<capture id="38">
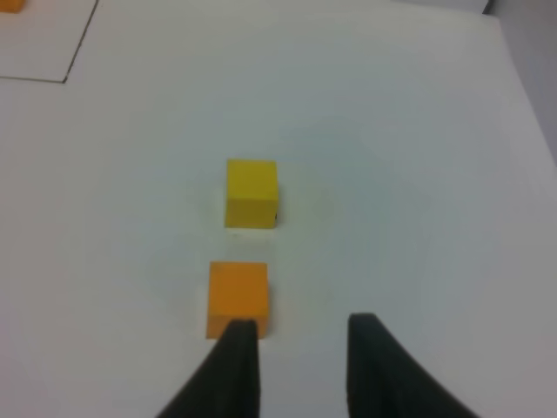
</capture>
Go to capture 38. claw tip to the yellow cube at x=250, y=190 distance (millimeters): 289
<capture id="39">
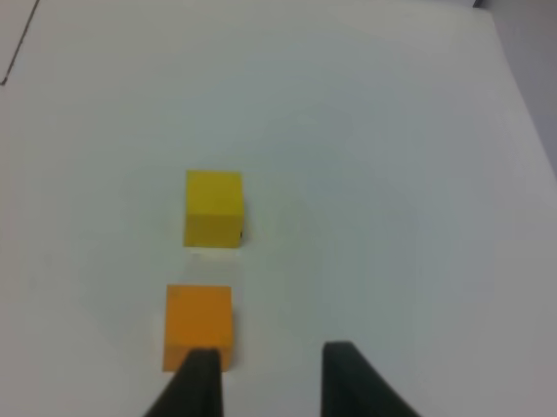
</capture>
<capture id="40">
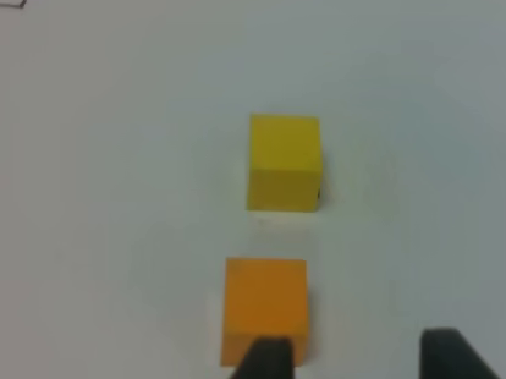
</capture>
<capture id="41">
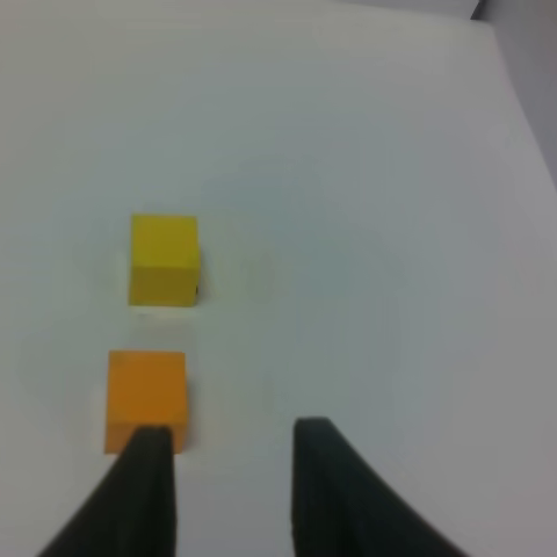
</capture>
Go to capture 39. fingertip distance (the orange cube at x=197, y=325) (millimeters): 236
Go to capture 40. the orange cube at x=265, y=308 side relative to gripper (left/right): left
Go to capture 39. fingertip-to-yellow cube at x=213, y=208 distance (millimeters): 288
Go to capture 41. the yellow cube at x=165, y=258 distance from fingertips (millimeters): 290
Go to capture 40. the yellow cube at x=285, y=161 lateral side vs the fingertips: left
